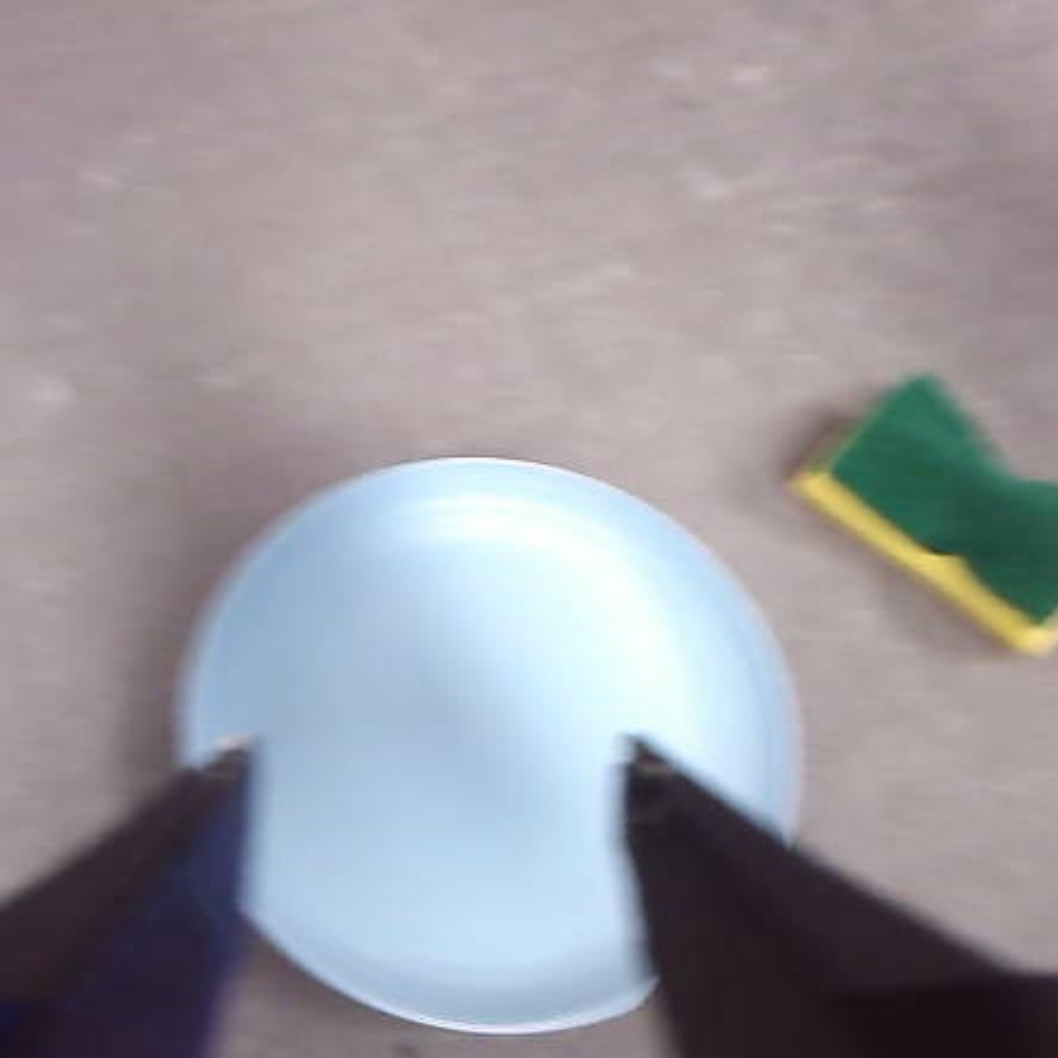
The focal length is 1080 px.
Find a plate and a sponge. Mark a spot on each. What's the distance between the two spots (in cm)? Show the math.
Plate: at (477, 699), depth ≈ 38.7 cm
Sponge: at (971, 508), depth ≈ 40.0 cm
Difference across the image ≈ 19.4 cm
Depth difference = 40.0 - 38.7 = 1.3 cm
Distance = sqrt(difference across the image^2 + depth difference^2) = sqrt(19.4^2 + 1.3^2) = 19.4 cm
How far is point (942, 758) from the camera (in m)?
0.388
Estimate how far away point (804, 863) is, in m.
0.097
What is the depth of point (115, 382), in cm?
46.2
